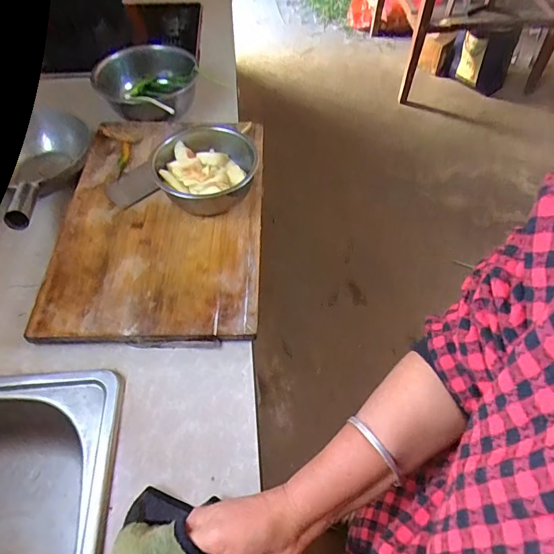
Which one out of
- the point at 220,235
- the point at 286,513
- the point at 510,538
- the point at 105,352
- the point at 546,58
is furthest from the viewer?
the point at 546,58

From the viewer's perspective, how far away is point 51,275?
0.655 metres

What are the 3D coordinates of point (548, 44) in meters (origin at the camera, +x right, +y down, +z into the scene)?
(1.258, -1.073, 2.026)

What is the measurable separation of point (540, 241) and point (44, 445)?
2.291 feet

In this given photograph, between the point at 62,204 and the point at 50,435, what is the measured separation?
0.361 meters

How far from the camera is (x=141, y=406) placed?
564mm

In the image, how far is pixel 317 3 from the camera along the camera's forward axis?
93.47 inches

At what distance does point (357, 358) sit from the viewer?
1796 mm

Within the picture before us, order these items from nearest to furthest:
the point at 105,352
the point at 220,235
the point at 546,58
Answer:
the point at 105,352 < the point at 220,235 < the point at 546,58

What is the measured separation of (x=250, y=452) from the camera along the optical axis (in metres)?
0.524

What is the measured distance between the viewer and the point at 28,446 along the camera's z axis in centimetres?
65.5

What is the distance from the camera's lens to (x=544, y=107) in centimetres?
210.4

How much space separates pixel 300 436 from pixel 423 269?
88.5 cm

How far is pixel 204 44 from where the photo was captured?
108.7 centimetres

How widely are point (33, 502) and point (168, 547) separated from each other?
440mm

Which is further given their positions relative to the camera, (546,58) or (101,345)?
(546,58)

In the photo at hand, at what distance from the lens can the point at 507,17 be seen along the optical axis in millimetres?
1990

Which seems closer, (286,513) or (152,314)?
(286,513)

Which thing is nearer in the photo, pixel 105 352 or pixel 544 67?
pixel 105 352

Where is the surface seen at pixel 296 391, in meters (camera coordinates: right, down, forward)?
(0.057, 0.341, 1.285)

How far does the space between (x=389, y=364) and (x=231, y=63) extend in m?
1.280

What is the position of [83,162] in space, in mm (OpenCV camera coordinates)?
(-337, -199, 797)

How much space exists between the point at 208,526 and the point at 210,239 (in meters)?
0.441
